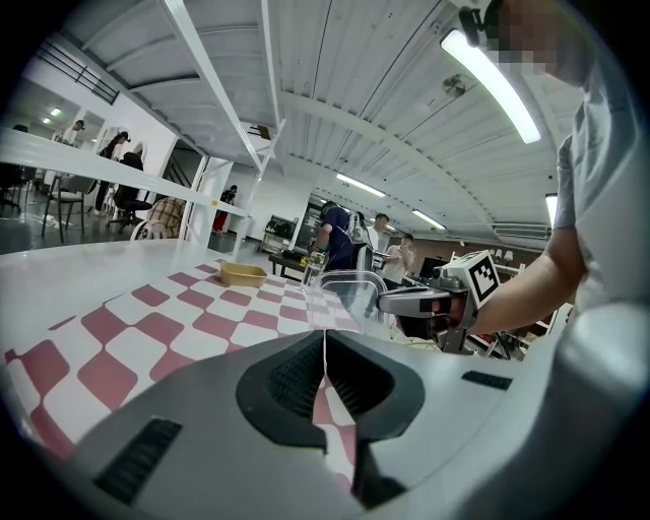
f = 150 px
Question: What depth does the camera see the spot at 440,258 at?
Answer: 14.1 ft.

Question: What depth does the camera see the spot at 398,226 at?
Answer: 16.7 ft.

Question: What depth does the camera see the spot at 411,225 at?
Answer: 16.2 ft.

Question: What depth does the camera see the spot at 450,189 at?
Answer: 7.3 ft.

